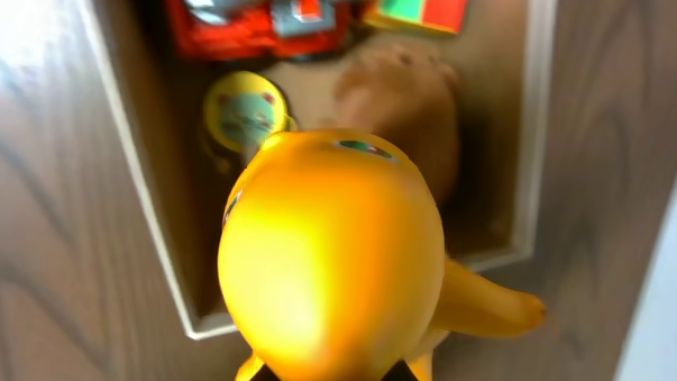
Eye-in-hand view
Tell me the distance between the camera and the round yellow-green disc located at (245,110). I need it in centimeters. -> ~23.4 centimetres
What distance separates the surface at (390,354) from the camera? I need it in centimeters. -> ~6.6 centimetres
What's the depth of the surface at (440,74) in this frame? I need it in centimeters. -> ~20.7 centimetres
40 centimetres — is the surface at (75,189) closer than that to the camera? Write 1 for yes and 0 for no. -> 1
